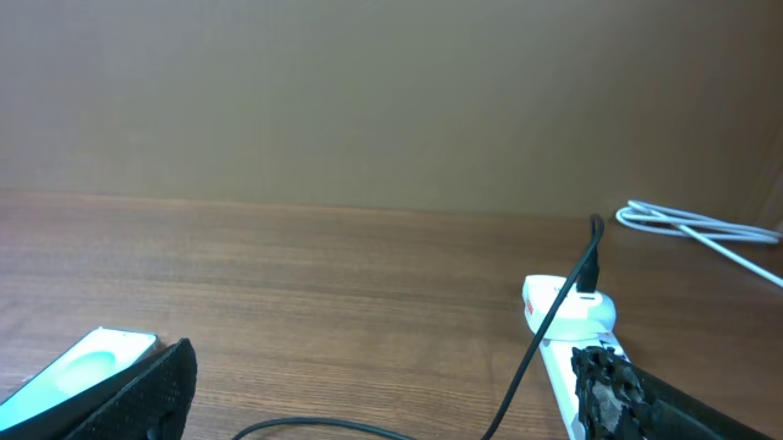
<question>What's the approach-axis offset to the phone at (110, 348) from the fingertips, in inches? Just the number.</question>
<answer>7</answer>
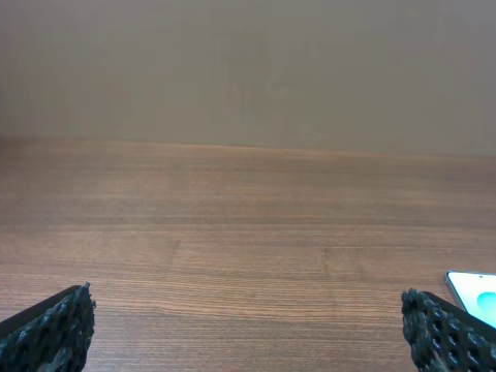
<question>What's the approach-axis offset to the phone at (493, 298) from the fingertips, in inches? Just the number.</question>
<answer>7</answer>
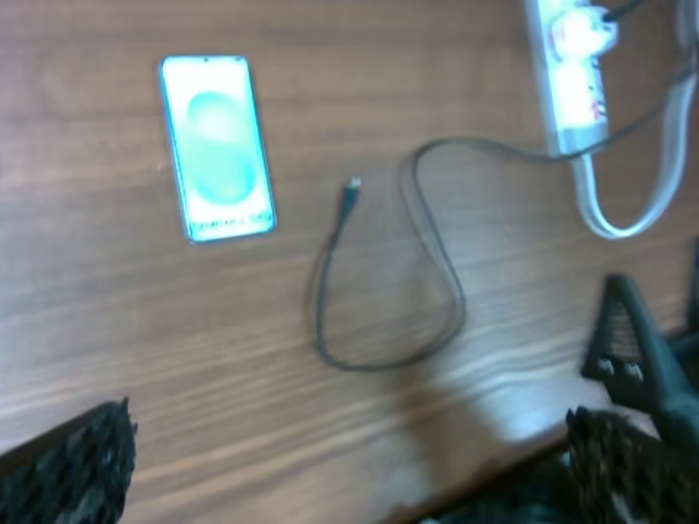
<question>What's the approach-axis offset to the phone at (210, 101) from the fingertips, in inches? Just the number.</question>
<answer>13</answer>
